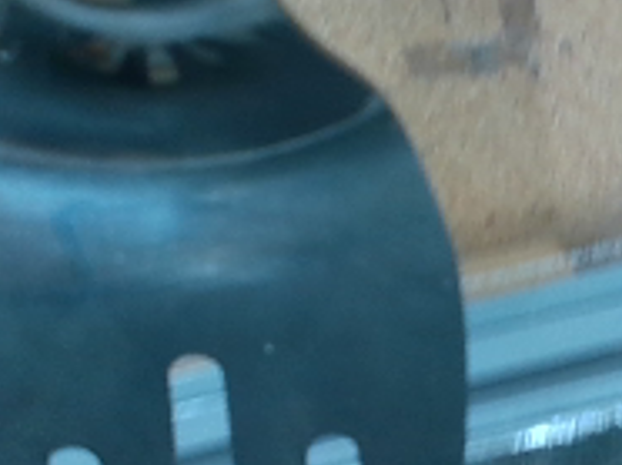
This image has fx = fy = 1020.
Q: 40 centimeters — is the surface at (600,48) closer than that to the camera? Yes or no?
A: yes
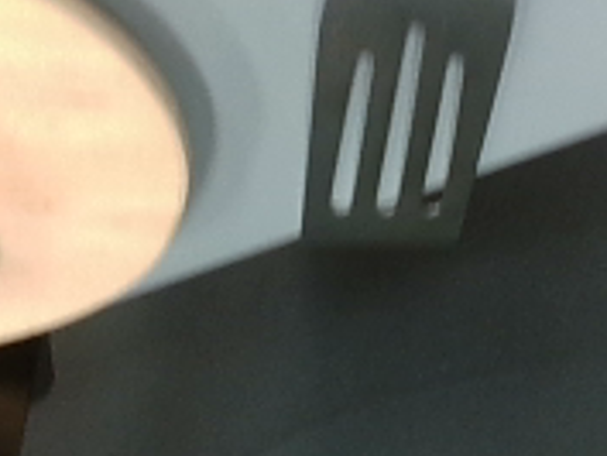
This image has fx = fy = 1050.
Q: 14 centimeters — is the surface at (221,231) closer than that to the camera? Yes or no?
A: no
